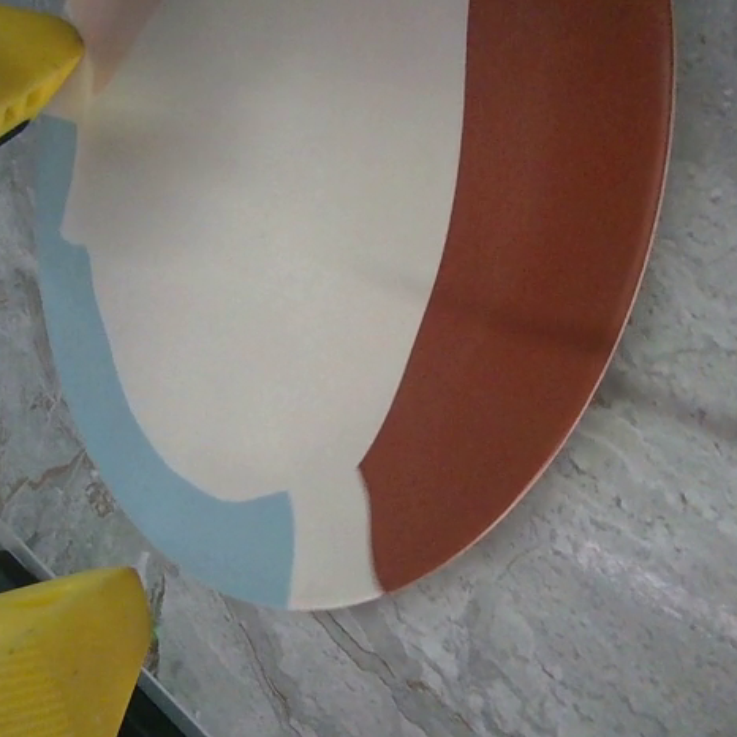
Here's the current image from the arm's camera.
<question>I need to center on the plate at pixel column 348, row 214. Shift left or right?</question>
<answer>left</answer>
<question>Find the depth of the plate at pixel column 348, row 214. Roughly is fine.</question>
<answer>17 centimeters</answer>
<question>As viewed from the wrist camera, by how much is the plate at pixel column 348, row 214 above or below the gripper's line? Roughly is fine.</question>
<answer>4 centimeters up</answer>
